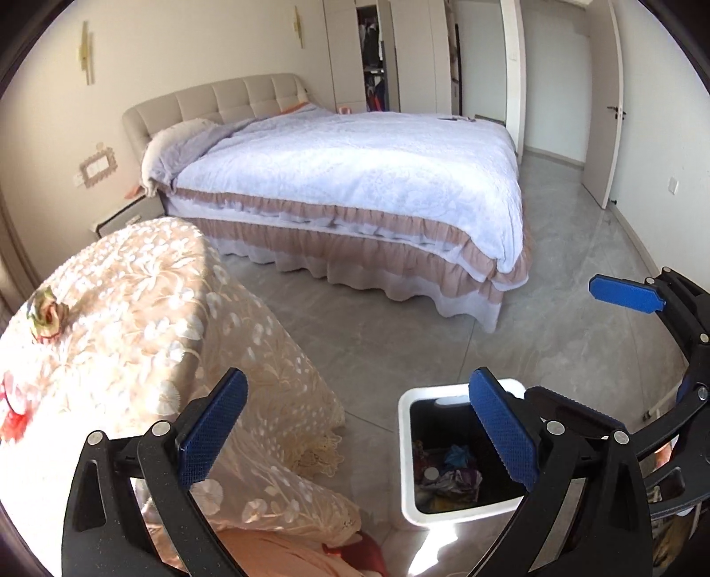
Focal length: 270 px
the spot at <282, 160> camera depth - 816mm.
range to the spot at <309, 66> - 2245mm.
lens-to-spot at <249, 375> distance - 261mm.
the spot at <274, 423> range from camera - 347mm.
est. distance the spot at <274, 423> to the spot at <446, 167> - 633mm.
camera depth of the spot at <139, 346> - 158mm.
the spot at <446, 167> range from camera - 576mm.
